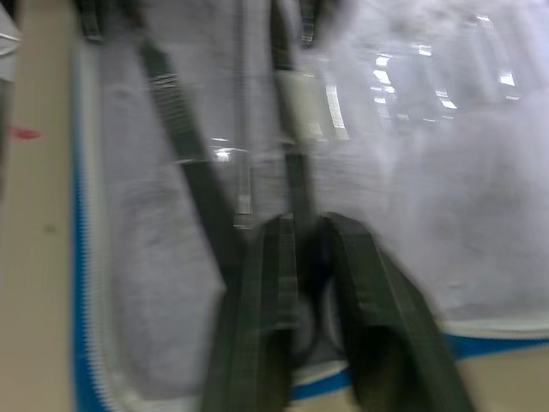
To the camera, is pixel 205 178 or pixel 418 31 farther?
pixel 418 31

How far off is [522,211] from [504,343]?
41 millimetres

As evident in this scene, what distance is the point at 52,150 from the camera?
4.30 inches

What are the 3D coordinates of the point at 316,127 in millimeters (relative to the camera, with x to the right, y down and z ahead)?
(14, -25, 114)

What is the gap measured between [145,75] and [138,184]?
4.2 centimetres

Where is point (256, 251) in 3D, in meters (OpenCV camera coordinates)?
(-0.004, 0.011, 0.076)

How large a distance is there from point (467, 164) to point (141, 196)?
0.105 metres

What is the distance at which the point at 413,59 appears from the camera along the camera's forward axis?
125 millimetres

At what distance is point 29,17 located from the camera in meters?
0.125

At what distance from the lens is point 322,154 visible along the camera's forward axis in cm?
11.1

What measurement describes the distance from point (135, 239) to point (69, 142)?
42 millimetres

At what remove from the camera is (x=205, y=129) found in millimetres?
113

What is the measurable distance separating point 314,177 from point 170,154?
1.84 inches

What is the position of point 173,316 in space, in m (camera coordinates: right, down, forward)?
(-0.027, 0.031, 0.089)

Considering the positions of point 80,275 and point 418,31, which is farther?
point 418,31

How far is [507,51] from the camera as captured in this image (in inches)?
4.73

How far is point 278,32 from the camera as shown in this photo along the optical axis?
126 millimetres

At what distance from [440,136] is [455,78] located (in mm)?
24

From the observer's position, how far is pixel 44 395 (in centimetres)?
8.7

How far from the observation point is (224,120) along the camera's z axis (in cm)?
11.5
